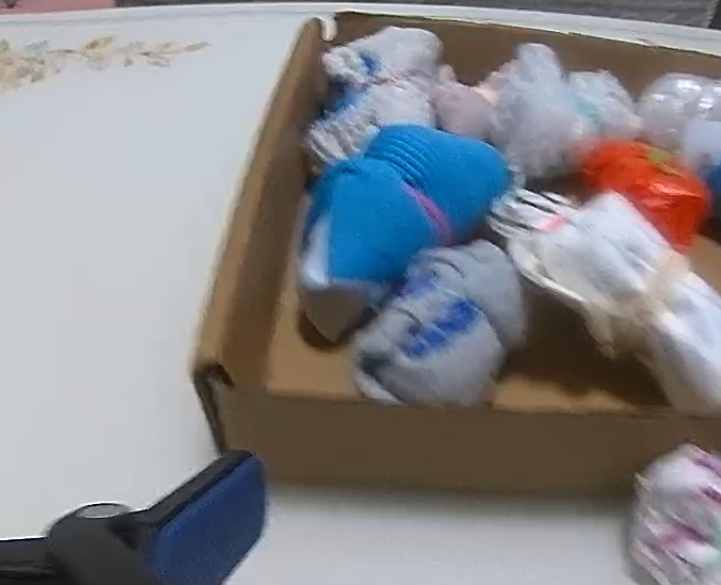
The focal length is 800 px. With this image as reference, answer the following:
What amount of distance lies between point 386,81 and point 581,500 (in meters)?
0.19

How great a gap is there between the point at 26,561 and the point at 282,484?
0.530ft

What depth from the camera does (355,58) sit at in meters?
0.35

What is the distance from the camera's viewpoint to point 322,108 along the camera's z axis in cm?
35.3

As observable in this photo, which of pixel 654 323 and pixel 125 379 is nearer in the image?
pixel 654 323

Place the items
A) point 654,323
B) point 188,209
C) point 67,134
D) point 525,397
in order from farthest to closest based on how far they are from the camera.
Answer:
point 67,134
point 188,209
point 525,397
point 654,323

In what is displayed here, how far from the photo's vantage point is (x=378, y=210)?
270 mm

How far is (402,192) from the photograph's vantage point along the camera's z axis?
275 mm

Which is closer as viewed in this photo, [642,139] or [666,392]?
[666,392]

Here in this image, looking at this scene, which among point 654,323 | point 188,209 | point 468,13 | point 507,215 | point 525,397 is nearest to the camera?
point 654,323

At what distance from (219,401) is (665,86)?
0.850ft

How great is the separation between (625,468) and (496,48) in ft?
0.77

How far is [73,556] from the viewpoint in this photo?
0.09 metres

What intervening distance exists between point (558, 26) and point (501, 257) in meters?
0.28

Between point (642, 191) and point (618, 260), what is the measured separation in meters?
0.05

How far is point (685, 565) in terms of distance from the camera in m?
0.20

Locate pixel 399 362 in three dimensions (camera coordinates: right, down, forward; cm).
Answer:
(1.1, 2.1, 23.7)

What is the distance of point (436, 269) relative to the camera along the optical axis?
267 mm

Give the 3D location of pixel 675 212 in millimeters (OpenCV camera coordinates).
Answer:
(115, -30, 277)

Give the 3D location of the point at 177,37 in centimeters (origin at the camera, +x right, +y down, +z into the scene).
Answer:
(-11.7, -15.4, 46.9)

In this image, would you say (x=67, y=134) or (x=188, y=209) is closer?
(x=188, y=209)

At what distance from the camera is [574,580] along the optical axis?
222 millimetres

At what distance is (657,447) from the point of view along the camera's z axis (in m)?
0.21
